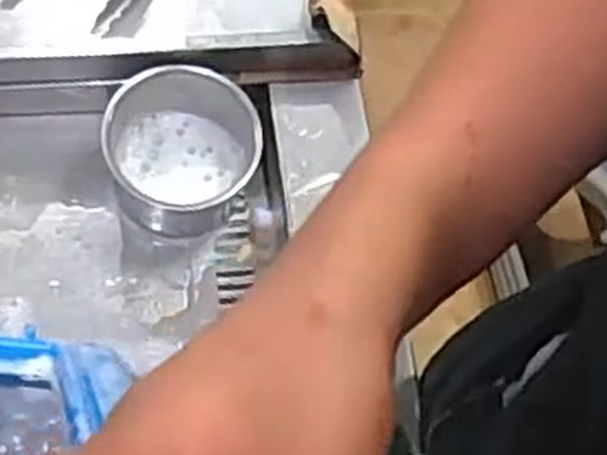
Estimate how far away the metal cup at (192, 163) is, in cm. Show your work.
Opposite edges: (179, 65), (179, 240)
Physical size ≈ 14.0 cm
Apparent size = 240 − 65 = 175 px
Focal length ≈ 950 px
Distance from the camera = focal length × physical size ÷ apparent size = 950 × 14.0 ÷ 175 = 76.0 cm
